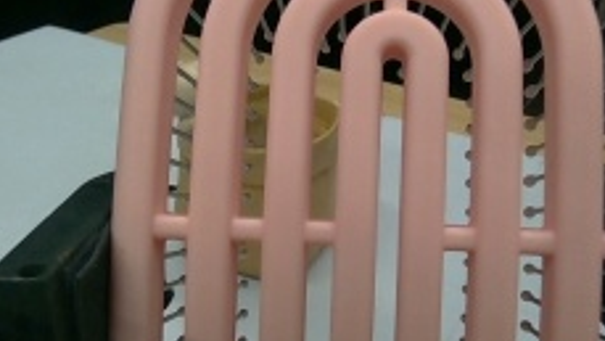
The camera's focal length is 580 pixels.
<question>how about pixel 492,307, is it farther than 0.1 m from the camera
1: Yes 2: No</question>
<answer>2</answer>
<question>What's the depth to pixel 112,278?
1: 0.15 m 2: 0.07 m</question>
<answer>2</answer>
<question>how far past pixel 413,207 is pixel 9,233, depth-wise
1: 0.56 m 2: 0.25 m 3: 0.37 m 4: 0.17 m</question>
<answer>2</answer>
